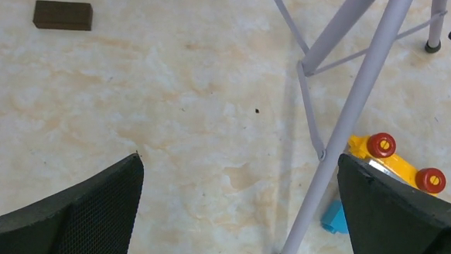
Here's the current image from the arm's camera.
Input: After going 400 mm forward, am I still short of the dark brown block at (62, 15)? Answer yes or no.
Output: no
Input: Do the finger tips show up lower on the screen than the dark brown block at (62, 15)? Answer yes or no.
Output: yes
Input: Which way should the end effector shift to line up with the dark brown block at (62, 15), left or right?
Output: left
